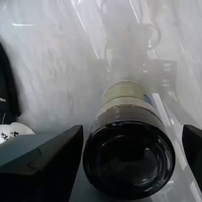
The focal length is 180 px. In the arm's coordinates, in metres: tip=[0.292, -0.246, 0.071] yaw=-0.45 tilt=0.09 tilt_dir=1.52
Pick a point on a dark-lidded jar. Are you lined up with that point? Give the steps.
Dark-lidded jar: at (125, 101)
Going straight down, the gripper lands at: (134, 134)
Error right in the picture ~ -0.006 m
Error up in the picture ~ 0.018 m
Picture right, in the arm's axes = (cos(yaw), sin(yaw)) = (cos(-0.45), sin(-0.45)) = (0.900, -0.435)
Picture up, in the arm's axes = (-sin(yaw), cos(yaw)) = (0.435, 0.900)
Move = error right * picture right + error up * picture up = -0.006 * (0.900, -0.435) + 0.018 * (0.435, 0.900) = (0.002, 0.019) m
New position = tip + move = (0.292, -0.246) + (0.002, 0.019) = (0.294, -0.227) m
Distance to move = sqrt(0.002**2 + 0.019**2) = 0.019 m
Lined up (within 0.02 m)? 0.019 < 0.02, so yes
